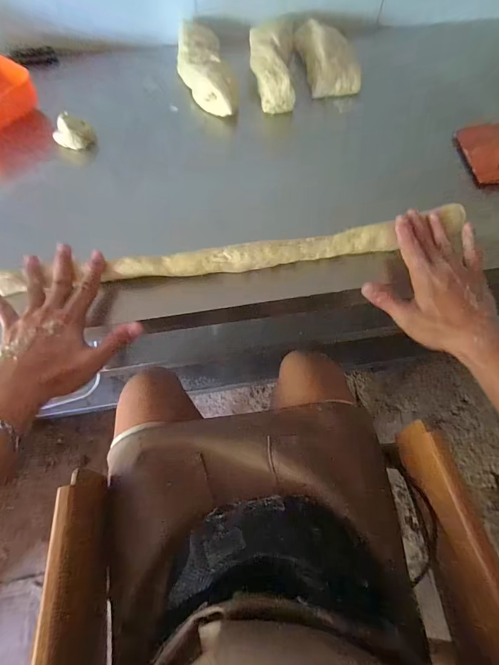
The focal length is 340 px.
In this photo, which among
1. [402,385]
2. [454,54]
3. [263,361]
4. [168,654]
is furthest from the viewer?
[402,385]

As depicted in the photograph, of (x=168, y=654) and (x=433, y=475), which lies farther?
(x=433, y=475)

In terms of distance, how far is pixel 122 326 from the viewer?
0.39 m

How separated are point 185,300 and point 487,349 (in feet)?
1.15

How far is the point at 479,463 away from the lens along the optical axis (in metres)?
1.09

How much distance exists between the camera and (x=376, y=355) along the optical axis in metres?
1.18

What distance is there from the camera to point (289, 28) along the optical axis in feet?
2.06

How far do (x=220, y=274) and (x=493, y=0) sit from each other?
228.2cm

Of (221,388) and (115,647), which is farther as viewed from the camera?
(221,388)

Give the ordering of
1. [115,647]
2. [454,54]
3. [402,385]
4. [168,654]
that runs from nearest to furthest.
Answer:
1. [168,654]
2. [115,647]
3. [454,54]
4. [402,385]

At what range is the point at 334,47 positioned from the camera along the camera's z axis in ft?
1.94

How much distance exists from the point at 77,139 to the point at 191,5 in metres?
0.38

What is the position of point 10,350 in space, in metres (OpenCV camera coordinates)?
(-0.243, 0.019, 0.350)

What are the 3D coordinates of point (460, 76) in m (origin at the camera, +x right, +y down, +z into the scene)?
(0.356, -0.433, 0.581)

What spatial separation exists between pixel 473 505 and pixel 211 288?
1.16m

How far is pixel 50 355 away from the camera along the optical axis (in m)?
0.35

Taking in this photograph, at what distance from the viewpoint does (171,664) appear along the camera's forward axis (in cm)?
36.1

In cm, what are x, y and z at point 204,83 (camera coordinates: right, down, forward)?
(-7.5, -41.4, 57.0)

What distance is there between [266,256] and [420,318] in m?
0.20

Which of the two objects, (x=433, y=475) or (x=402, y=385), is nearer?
(x=433, y=475)

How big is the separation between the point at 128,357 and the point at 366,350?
780mm

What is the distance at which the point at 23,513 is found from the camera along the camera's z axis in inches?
41.68

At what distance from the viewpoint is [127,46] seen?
0.67m
